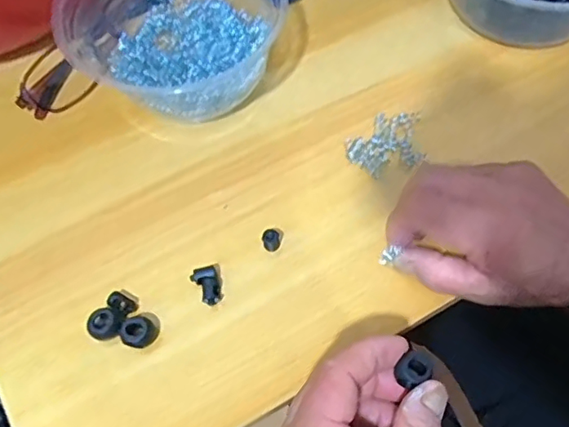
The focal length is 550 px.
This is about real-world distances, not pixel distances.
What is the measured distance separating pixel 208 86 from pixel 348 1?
0.14 meters

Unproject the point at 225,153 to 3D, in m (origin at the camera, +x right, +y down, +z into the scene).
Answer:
(-0.037, -0.039, 0.373)

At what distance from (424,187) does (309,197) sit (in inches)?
3.16

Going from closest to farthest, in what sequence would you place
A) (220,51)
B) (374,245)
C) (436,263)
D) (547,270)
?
(547,270) → (436,263) → (374,245) → (220,51)

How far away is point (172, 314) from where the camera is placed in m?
0.32

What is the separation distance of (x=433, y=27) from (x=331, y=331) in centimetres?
25.0

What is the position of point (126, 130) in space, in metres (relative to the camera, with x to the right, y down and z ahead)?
(-0.102, -0.054, 0.386)

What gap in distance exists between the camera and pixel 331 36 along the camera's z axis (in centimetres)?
41.8

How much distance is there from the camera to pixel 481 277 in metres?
0.29

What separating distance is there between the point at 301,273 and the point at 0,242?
0.18m

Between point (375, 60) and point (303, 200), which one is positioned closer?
point (303, 200)

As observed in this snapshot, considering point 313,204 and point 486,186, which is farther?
point 313,204

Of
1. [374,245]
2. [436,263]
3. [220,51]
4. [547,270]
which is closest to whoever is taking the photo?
[547,270]

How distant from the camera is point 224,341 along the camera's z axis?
31.5 cm

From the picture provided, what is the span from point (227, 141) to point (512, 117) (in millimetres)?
196

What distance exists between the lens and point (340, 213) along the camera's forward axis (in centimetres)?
34.4

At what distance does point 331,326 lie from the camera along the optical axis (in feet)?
1.03

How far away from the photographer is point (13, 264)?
1.126 feet

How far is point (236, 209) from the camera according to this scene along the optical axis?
348 millimetres

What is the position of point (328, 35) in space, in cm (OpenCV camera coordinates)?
(3.4, -13.0, 41.8)

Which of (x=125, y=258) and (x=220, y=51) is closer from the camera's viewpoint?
(x=125, y=258)

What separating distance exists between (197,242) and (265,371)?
88 millimetres

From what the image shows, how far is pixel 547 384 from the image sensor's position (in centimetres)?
39.4
